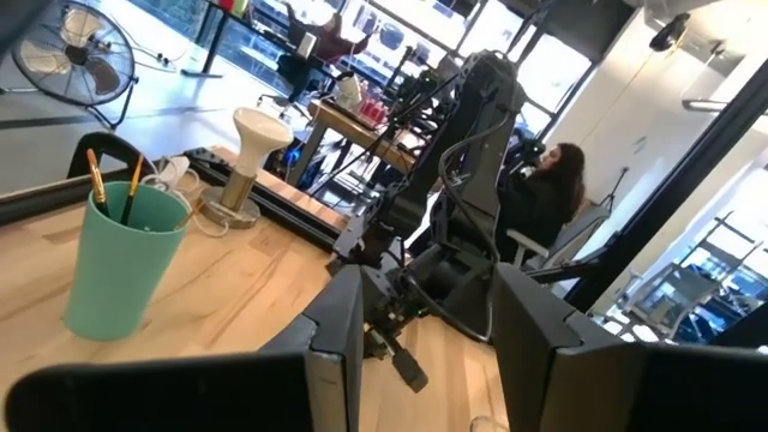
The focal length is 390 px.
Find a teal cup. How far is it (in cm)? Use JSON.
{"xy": [126, 253], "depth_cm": 31.4}
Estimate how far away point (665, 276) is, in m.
3.96
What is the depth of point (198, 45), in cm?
416.0
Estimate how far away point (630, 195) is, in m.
4.23
